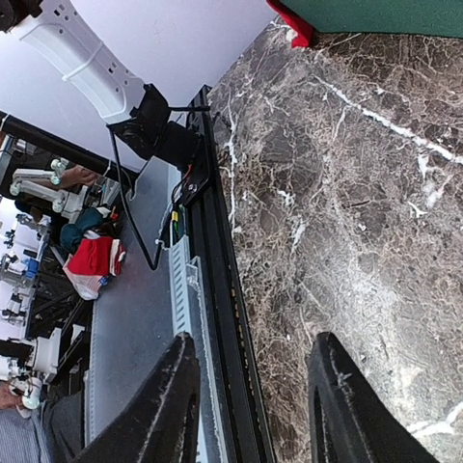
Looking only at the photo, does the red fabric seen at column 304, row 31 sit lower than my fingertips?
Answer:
no
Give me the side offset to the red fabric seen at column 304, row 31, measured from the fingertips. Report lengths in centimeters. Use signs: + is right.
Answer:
5.8
